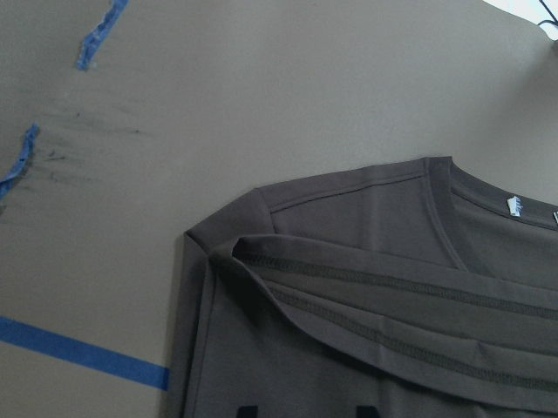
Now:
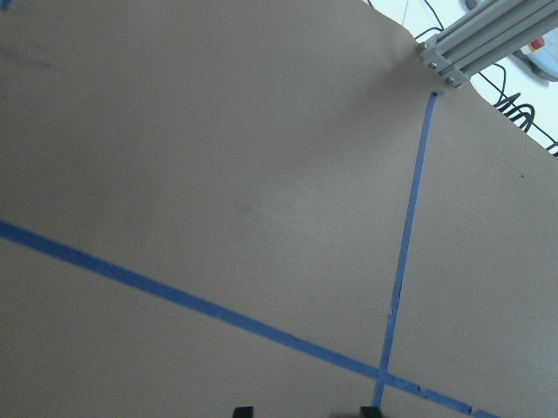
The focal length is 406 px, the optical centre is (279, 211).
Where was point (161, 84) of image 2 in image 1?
[268, 134]
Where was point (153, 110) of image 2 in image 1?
[261, 168]
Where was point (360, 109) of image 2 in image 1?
[503, 131]
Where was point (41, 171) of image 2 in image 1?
[139, 267]
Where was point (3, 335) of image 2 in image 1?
out of view
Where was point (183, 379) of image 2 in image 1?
out of view
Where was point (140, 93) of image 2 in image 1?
[245, 150]
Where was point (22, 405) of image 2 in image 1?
out of view
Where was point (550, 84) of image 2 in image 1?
out of view
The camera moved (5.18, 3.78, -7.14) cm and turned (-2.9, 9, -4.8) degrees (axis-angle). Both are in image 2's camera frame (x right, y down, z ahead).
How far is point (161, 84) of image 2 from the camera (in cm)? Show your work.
Match in image 1: (268, 134)
Lens distortion: small
Corrected for the turn = (268, 134) rotated by (2.9, -9, 4.8) degrees = (211, 108)
Parallax in x = 211 - 161 = 50 px
Pixels from centre = 211 - 279 = -68 px
Depth = (focal length · move right - pixels from centre · move ahead) / parallax = (406 · 5.18 - (-68) · (-7.14)) / 50 = (2103.08 - 485.52) / 50 = 1617.56 / 50 = 32.4 cm
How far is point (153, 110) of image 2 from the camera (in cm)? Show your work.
Match in image 1: (261, 168)
Lens distortion: small
Corrected for the turn = (261, 168) rotated by (2.9, -9, 4.8) degrees = (201, 142)
Parallax in x = 201 - 153 = 48 px
Pixels from centre = 201 - 279 = -78 px
Depth = (focal length · move right - pixels from centre · move ahead) / parallax = (406 · 5.18 - (-78) · (-7.14)) / 48 = (2103.08 - 556.92) / 48 = 1546.16 / 48 = 32.2 cm
